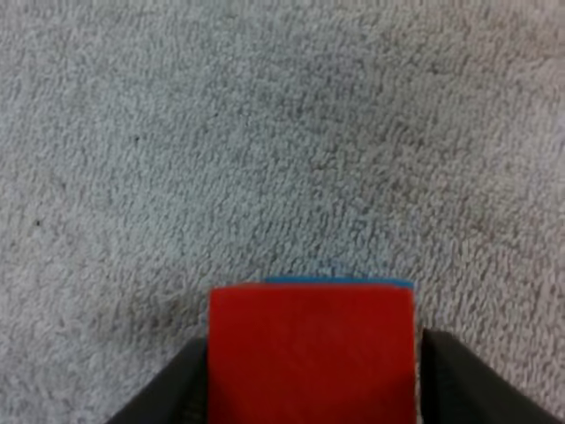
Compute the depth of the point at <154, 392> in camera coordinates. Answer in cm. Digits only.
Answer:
8.8
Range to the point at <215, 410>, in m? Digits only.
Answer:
0.098
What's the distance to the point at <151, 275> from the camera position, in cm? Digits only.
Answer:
17.7
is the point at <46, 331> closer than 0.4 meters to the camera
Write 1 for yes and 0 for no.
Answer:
1
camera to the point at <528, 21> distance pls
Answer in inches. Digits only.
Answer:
6.8
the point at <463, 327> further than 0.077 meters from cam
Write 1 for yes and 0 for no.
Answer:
1
